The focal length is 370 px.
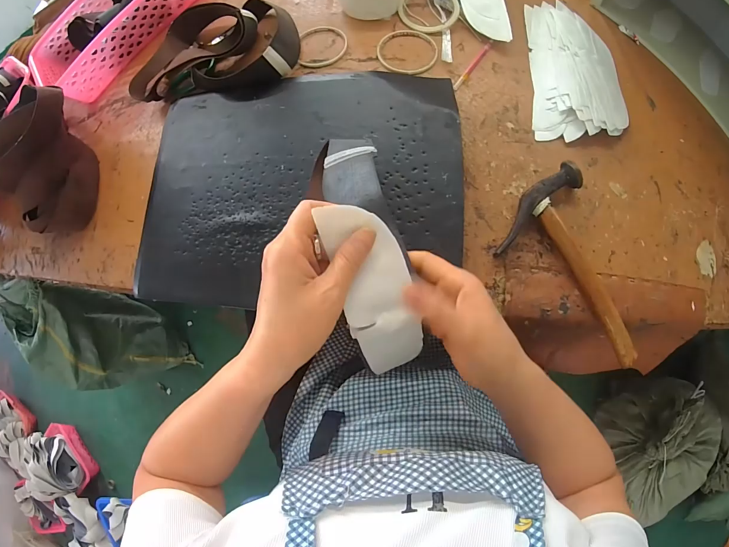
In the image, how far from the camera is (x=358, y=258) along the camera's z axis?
0.26 metres

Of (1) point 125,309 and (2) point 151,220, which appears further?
(1) point 125,309

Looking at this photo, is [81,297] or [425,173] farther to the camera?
[81,297]

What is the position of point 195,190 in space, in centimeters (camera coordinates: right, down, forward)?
(-21.5, -10.9, 42.6)

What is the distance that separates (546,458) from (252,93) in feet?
1.83

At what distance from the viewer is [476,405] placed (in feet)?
1.26

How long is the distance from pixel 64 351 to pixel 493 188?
97.0 centimetres

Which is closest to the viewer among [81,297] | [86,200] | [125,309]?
[86,200]

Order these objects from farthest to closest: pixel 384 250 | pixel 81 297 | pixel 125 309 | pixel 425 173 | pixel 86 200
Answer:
1. pixel 125 309
2. pixel 81 297
3. pixel 86 200
4. pixel 425 173
5. pixel 384 250

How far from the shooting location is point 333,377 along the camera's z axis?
0.48 metres

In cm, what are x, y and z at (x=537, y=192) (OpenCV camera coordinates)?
(19.4, -8.7, 36.5)

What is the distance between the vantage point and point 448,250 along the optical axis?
375mm

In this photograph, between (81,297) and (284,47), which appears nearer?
(284,47)

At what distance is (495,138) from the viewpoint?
41.1cm

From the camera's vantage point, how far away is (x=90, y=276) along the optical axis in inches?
17.96

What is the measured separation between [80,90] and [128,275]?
1.348ft

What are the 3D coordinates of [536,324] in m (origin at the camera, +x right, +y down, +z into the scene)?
(0.197, 0.056, 0.378)

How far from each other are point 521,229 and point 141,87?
0.60m

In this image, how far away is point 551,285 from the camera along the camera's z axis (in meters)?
0.37

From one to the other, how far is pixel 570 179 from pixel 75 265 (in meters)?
0.73

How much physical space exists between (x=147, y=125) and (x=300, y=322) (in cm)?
47.8

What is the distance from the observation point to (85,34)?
507 mm

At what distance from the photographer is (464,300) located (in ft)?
0.90
